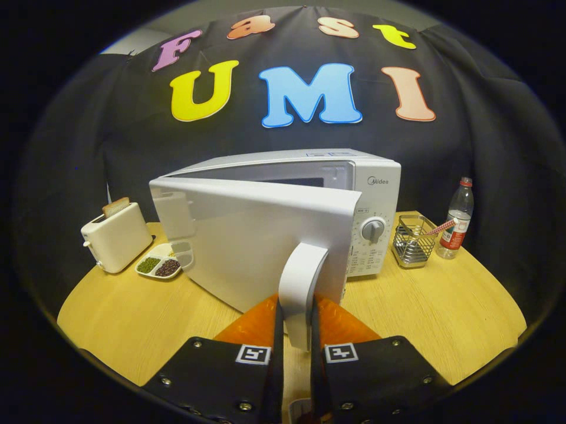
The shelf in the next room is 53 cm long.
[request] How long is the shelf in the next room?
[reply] 53 cm
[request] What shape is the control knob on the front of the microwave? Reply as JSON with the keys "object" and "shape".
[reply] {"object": "microwave control knob", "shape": "round"}
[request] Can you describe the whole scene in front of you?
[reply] My gripper is at the handle of a white microwave whose door is partly open, on a light wooden table. Around it are a toaster with bread in it, a dish holding small green and dark items, a wire basket and a plastic bottle. Behind them hangs a black cloth with colorful letters spelling "Fast UMI".
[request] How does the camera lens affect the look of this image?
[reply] It gives a wide fisheye view with curved lines and dark corners.
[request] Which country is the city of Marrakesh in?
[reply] Marrakesh is in Morocco.
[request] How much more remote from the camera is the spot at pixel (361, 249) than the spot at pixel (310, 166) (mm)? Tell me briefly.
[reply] 54 millimetres, approximately.
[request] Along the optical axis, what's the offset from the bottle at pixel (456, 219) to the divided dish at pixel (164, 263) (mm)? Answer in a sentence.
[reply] The divided dish at pixel (164, 263) is 193 millimetres farther back.
